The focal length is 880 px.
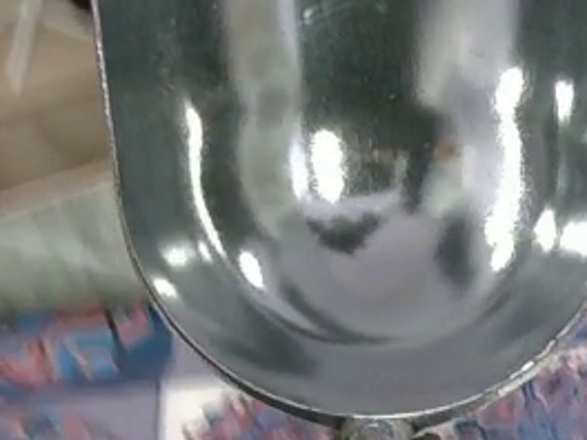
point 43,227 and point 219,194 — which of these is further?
point 43,227

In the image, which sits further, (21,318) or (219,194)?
(21,318)

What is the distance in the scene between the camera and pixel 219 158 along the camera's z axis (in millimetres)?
101

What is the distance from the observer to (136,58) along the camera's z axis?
9.8 centimetres

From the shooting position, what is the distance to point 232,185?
102mm

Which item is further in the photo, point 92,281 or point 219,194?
point 92,281

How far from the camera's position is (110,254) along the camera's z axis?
0.292 m

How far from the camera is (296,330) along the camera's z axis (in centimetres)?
10.4

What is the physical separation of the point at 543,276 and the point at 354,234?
0.023m

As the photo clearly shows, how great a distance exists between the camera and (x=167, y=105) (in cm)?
9.9

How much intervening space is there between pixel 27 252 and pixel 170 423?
9.1cm

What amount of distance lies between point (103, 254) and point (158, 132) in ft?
0.649

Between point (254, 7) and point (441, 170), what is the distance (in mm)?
27

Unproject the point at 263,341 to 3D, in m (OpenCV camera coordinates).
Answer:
(-0.003, 0.014, 0.104)

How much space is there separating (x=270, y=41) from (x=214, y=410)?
10.10 inches

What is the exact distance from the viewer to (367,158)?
10.3 centimetres

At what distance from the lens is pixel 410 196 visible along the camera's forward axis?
0.103 m

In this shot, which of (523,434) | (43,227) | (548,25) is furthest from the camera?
(523,434)

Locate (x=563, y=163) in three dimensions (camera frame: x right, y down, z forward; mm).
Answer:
(31, -7, 100)

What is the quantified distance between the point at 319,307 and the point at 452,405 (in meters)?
0.020

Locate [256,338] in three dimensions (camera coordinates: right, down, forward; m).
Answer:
(-0.004, 0.014, 0.104)

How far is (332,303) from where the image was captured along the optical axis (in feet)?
0.340

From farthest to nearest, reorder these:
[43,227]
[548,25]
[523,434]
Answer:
1. [523,434]
2. [43,227]
3. [548,25]
